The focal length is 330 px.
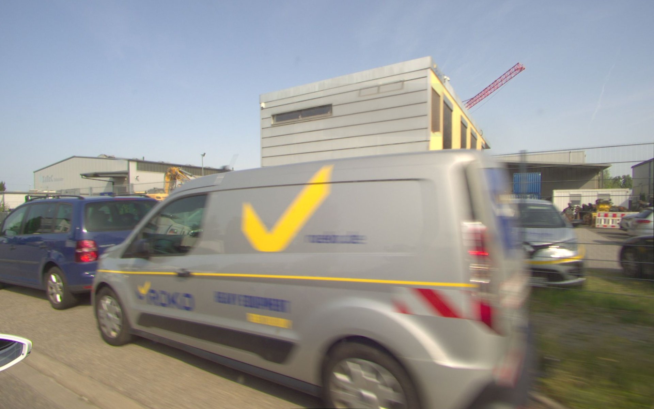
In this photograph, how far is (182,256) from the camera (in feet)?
9.82

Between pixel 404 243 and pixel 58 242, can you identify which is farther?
pixel 58 242

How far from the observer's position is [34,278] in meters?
5.28

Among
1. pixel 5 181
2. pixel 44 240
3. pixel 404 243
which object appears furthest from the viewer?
pixel 5 181

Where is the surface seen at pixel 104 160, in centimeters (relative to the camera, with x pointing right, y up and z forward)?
(-3469, 757, 5199)

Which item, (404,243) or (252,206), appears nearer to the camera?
(404,243)

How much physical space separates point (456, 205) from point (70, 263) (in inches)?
210

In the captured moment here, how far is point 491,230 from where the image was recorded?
1743 mm

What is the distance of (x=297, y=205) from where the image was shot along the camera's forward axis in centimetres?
234

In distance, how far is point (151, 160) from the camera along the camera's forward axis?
51.0 m

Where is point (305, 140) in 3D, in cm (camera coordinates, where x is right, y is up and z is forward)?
(-120, 371, 1847)

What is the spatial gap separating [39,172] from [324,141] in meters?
72.9

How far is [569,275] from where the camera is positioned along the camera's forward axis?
4.97 m

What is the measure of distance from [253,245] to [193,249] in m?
0.76

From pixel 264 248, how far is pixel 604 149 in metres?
4.46

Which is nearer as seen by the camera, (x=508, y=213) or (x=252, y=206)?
(x=508, y=213)

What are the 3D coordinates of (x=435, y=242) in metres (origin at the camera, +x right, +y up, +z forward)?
(0.59, -0.17, 1.84)

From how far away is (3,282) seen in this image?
20.4ft

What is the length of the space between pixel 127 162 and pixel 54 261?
5087 cm

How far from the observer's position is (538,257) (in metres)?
5.00

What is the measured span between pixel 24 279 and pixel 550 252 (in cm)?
834

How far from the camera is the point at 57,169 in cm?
6089

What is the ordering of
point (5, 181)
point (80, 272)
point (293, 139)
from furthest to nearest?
point (5, 181) → point (293, 139) → point (80, 272)
